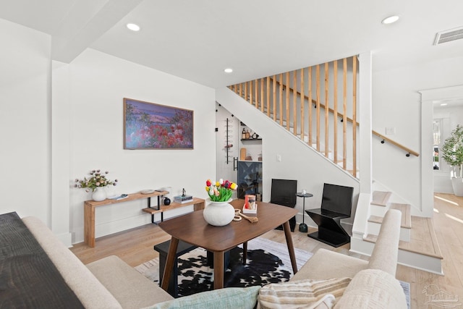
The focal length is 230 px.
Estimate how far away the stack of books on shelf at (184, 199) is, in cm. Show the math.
Edge pixels: (173, 199), (193, 199)
True size ≈ 33.6 cm
Apparent size = 193 - 173 = 20 px
Depth = focal length * true size / apparent size = 230 * 33.6 / 20 = 386.4 cm
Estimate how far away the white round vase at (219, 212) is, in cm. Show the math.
Edge pixels: (203, 213), (235, 213)
True size ≈ 25.8 cm
Apparent size = 235 - 203 = 32 px
Depth = focal length * true size / apparent size = 230 * 25.8 / 32 = 185.4 cm
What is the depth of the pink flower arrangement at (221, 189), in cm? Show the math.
Edge pixels: (205, 187), (237, 187)
True size ≈ 27.1 cm
Apparent size = 237 - 205 = 32 px
Depth = focal length * true size / apparent size = 230 * 27.1 / 32 = 194.8 cm
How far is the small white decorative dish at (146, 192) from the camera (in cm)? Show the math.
Edge pixels: (139, 192), (154, 191)
True size ≈ 23.4 cm
Apparent size = sqrt((154 - 139)^2 + (192 - 191)^2) = 15 px
Depth = focal length * true size / apparent size = 230 * 23.4 / 15 = 358.8 cm
